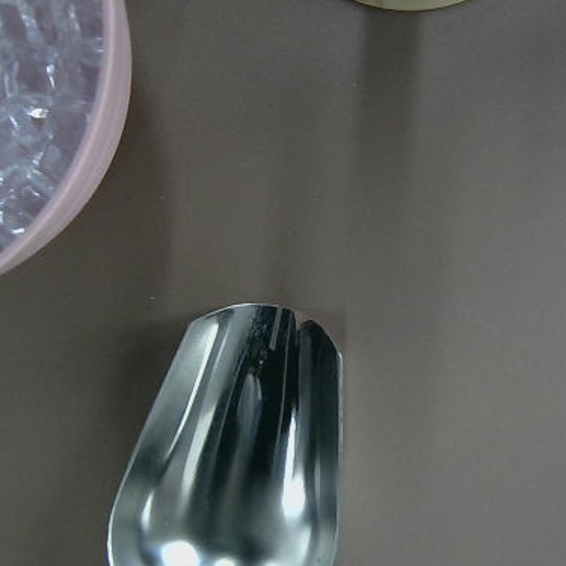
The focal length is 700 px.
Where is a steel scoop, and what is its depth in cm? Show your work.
Pixel: (225, 509)
Opposite edges: (121, 484), (337, 491)
Size in the image = √((337 − 121)² + (491 − 484)²) = 216 px
True size ≈ 9.4 cm
Depth = focal length × true size ÷ size in the image = 700 × 9.4 ÷ 216 = 30.5 cm
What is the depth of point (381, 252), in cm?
32.9
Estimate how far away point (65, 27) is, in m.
0.27
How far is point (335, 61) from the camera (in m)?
0.32
